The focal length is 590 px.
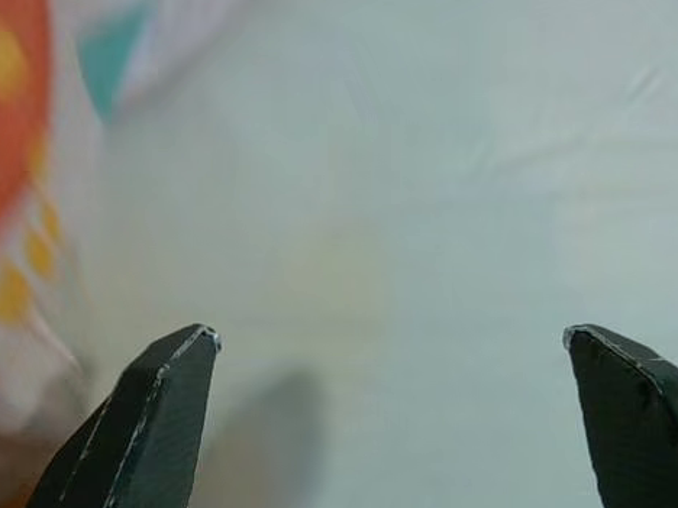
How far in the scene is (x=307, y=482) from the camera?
0.151 m

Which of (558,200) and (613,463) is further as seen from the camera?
(558,200)

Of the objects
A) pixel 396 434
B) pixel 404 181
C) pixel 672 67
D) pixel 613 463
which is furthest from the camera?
pixel 672 67

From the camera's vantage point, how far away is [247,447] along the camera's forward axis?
15.2 centimetres

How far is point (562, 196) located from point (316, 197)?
105 mm

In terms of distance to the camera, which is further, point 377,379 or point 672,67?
point 672,67

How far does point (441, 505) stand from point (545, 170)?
153mm

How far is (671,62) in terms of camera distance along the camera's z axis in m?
0.350

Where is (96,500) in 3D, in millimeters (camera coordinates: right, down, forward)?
(-28, 28, 66)

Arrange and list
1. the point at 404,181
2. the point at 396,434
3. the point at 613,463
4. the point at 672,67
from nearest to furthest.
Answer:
the point at 613,463 → the point at 396,434 → the point at 404,181 → the point at 672,67

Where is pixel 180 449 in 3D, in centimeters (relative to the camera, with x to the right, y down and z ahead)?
(-2.4, 2.9, 8.7)

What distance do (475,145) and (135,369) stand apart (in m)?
0.194

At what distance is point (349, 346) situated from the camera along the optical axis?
17.8 cm

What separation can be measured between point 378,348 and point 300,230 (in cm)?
4.9

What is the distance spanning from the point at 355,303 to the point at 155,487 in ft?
0.379

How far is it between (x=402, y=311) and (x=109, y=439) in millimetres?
125

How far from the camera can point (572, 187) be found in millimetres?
247

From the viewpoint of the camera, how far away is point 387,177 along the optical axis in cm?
22.5

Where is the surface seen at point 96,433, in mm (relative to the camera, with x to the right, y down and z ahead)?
(-31, 23, 74)

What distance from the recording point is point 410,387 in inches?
6.80

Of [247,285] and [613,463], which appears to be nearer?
[613,463]

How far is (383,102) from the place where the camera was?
252 mm

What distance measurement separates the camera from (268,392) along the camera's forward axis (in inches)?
6.40
